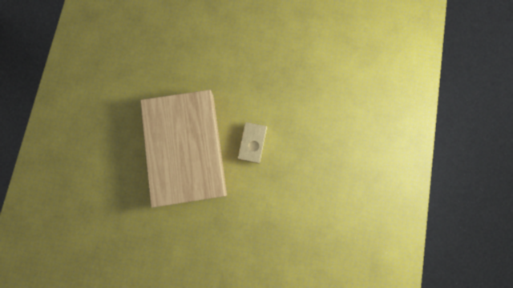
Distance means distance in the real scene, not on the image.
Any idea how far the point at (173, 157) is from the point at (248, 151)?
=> 0.141 m
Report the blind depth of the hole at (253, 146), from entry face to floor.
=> 0.007 m
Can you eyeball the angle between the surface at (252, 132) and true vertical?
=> 90 deg
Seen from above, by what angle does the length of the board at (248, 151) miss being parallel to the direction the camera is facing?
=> 10 deg
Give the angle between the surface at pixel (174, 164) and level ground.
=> 0 deg
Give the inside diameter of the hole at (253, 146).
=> 0.021 m
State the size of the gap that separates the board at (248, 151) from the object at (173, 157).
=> 0.032 m
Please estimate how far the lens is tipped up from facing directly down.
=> 8 deg
